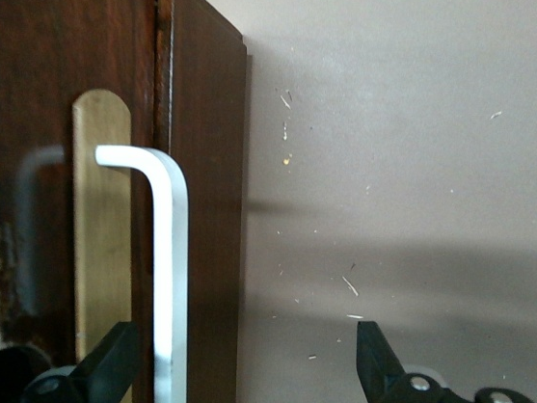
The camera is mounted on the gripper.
How far sideways must you move the gripper to be aligned with the white U-shaped bar handle located at (165, 176) in centimeters?
left: 2.6
how far is the white U-shaped bar handle located at (165, 176) off the gripper line vertically in the hand cam
Use centimeters.
up: 7.0
Compute the depth of the white U-shaped bar handle located at (165, 176) in camera coordinates. Use centimeters. Leave out the unit.
13.0
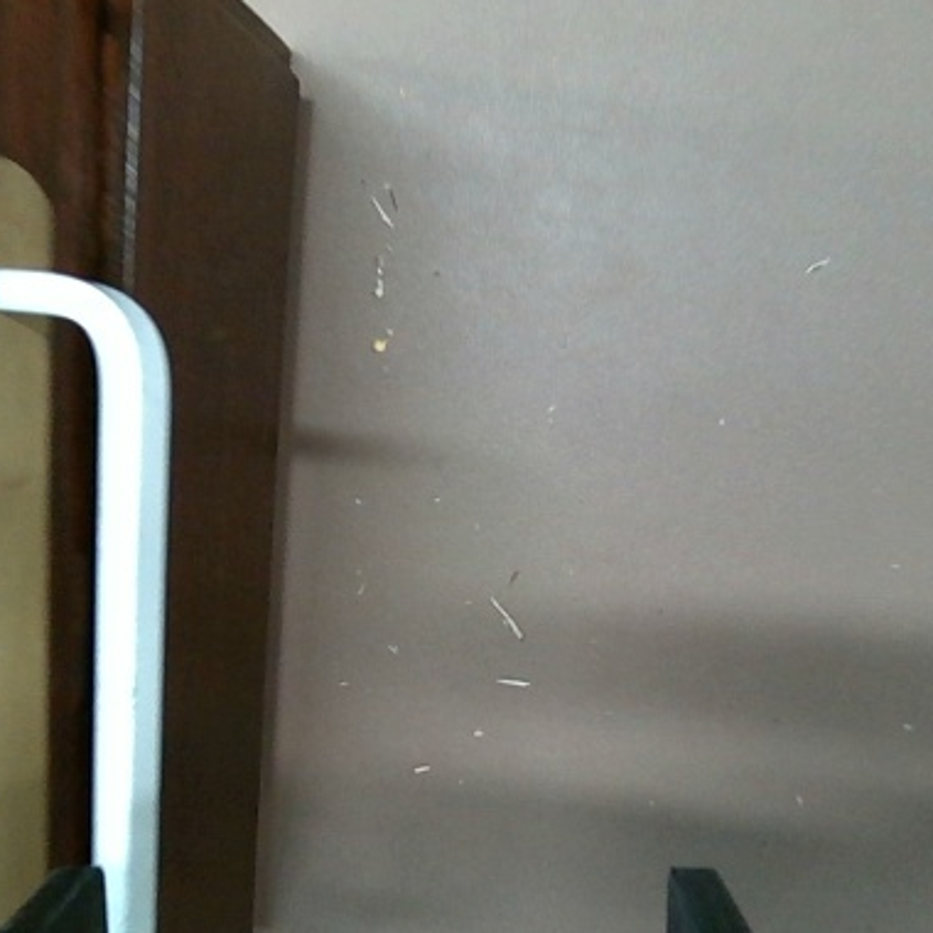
How far sideways must you move the gripper to be aligned with the white U-shaped bar handle located at (126, 342) in centimeters?
left: 4.8
how far is the white U-shaped bar handle located at (126, 342) off the gripper line vertically in the hand cam
Use centimeters.
up: 9.6
Compute the depth of the white U-shaped bar handle located at (126, 342) in camera coordinates. Use centimeters. Leave out the unit.
17.1
